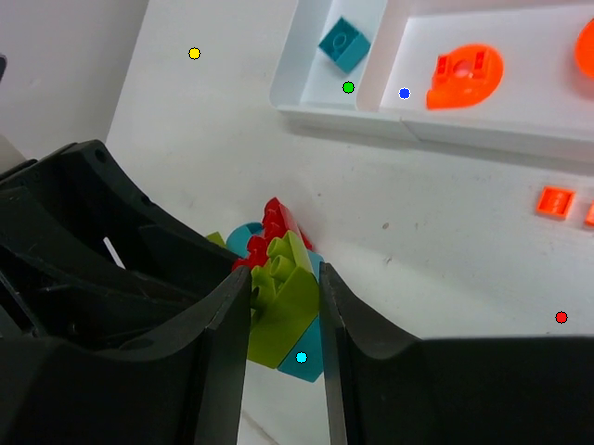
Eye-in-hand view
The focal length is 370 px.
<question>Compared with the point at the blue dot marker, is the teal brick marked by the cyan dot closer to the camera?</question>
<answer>Yes</answer>
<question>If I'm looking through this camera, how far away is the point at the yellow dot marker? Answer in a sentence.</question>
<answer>The distance between the lens and the point at the yellow dot marker is 49.0 cm.</answer>
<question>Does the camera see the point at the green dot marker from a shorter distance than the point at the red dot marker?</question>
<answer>No</answer>
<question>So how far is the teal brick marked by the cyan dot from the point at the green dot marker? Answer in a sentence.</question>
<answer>The actual distance between the teal brick marked by the cyan dot and the point at the green dot marker is close to 25.0 cm.</answer>
